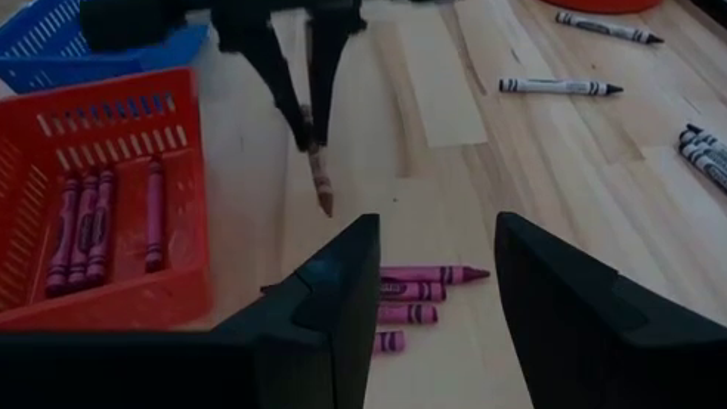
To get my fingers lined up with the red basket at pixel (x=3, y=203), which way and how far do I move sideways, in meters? Around 0.212 m left.
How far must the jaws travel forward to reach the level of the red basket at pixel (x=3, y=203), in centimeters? 12.4 cm forward.
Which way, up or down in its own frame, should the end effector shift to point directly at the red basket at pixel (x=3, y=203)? You'd move down.
